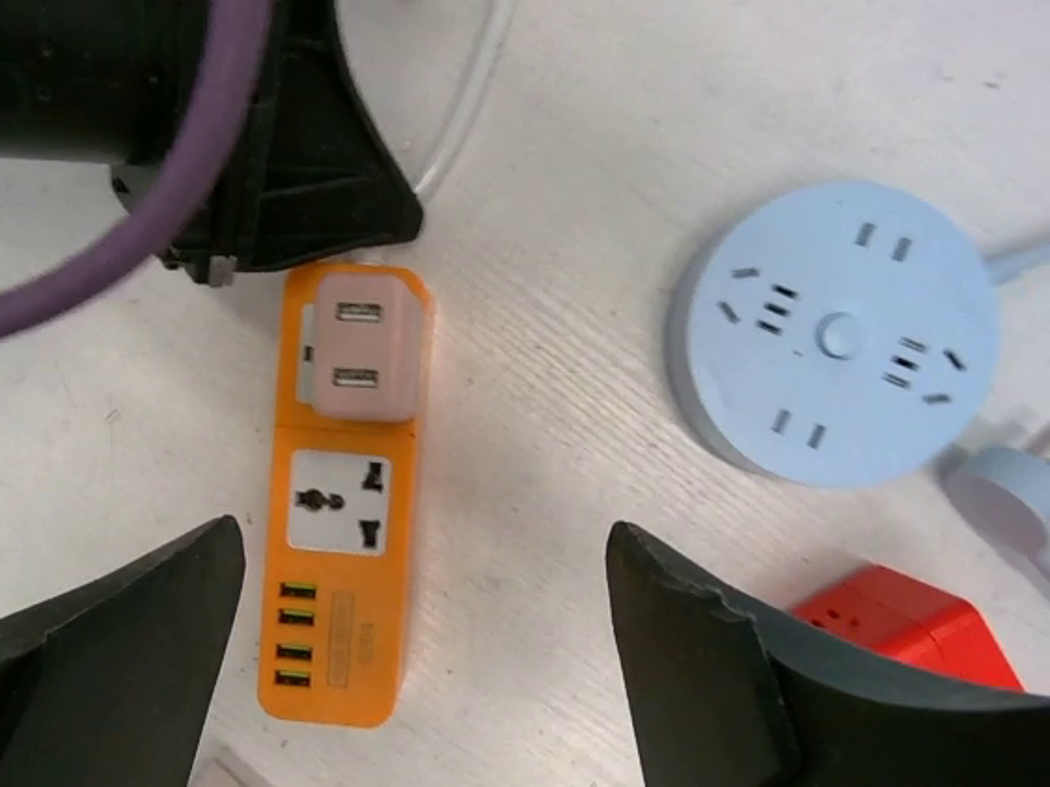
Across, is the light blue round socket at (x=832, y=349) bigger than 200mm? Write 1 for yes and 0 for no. 0
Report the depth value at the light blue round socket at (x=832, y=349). 236mm
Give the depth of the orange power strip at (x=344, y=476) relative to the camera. 246mm
